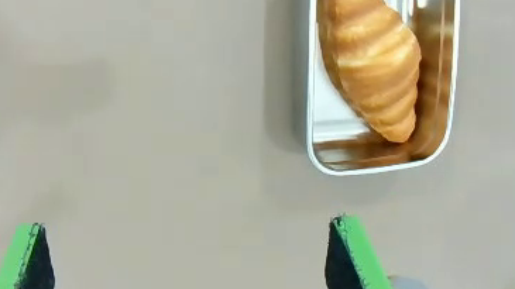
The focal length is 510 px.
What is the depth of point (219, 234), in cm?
42.1
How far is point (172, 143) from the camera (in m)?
0.396
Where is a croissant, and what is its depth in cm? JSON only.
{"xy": [370, 51], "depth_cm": 36.6}
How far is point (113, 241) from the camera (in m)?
0.402
